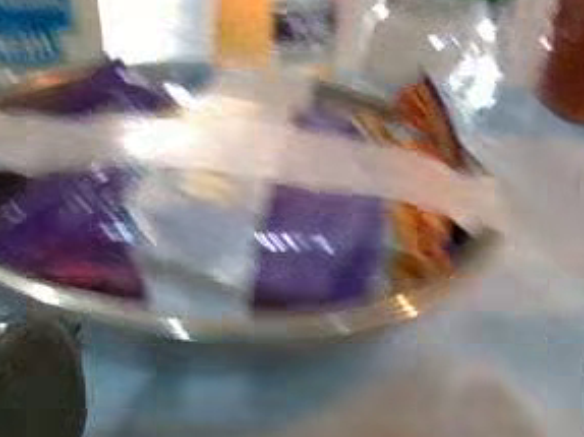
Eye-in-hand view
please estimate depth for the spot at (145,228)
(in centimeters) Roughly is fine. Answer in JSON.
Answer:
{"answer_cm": 22}
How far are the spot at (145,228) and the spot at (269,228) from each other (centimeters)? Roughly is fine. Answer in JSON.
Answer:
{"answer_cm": 3}
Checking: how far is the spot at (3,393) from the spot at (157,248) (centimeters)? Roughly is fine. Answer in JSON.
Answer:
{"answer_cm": 14}
